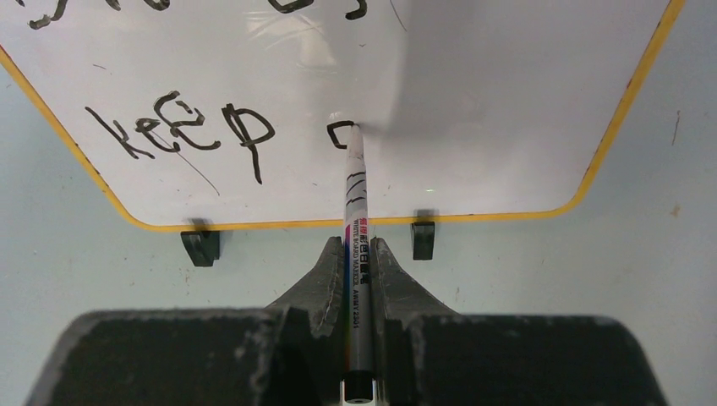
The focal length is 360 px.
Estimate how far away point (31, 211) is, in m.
0.277
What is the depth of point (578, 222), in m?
0.249
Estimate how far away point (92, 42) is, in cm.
15.3
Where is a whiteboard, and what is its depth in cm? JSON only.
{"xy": [190, 92], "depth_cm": 16.8}
